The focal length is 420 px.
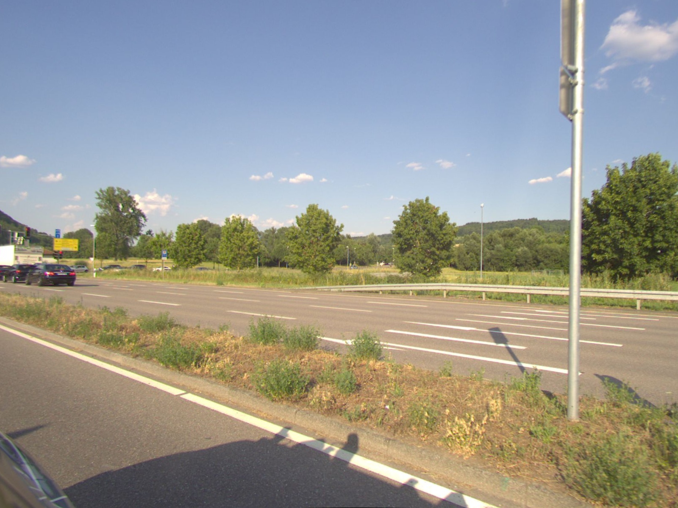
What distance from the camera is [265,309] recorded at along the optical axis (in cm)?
1453

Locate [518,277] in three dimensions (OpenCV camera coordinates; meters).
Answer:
(9.39, 1.19, 21.64)

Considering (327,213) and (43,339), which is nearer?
(43,339)

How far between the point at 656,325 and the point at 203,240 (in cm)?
6565

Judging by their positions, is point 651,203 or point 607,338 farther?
point 651,203

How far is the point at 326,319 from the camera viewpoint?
38.2 feet

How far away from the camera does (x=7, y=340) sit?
809cm

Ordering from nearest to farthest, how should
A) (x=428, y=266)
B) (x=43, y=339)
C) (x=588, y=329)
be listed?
1. (x=43, y=339)
2. (x=588, y=329)
3. (x=428, y=266)

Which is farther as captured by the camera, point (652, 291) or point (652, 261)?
point (652, 261)

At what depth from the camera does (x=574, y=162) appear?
3.06 meters

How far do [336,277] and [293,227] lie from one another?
19.0m

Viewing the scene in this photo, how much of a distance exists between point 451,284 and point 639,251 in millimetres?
12413

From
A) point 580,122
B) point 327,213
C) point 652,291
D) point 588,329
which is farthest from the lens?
point 327,213

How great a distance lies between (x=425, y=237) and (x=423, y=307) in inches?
844

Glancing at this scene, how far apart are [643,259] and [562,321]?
58.0 feet

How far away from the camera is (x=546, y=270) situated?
20.7 m

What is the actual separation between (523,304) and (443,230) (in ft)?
64.5

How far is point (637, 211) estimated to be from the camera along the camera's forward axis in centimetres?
2462

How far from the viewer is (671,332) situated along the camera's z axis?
10.2 metres

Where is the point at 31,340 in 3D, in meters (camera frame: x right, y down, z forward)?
(-5.73, 1.57, 8.18)

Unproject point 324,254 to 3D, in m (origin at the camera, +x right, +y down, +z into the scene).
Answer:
(-1.64, 0.01, 49.79)

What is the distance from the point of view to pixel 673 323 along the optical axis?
39.4 ft

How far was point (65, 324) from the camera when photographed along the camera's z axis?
9068 mm
